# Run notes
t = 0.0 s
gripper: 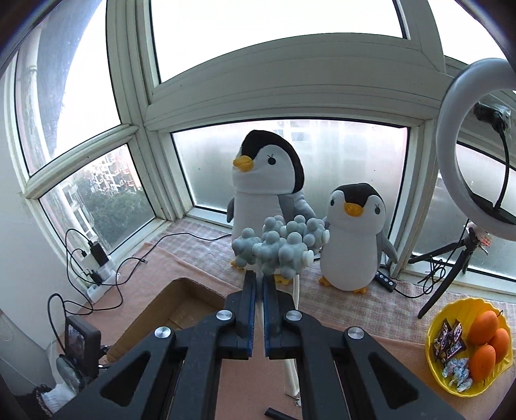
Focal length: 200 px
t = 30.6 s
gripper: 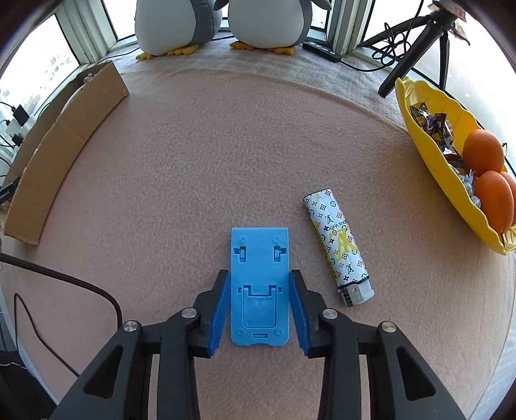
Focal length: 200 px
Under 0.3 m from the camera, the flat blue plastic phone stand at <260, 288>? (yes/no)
Yes
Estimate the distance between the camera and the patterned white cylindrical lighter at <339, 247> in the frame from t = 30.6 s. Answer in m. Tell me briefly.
0.120 m from the camera.
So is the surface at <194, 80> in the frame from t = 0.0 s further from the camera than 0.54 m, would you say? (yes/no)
No
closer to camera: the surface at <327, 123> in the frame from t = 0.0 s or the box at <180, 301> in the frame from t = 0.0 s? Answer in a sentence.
It looks like the surface at <327, 123> in the frame from t = 0.0 s is nearer.
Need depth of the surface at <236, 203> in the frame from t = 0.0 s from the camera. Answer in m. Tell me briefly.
0.399 m, roughly.
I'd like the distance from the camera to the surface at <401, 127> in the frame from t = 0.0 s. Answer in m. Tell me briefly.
About 0.249 m.
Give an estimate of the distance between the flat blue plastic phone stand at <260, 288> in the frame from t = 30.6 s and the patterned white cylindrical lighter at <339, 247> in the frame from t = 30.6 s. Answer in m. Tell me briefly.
Estimated: 0.056 m.
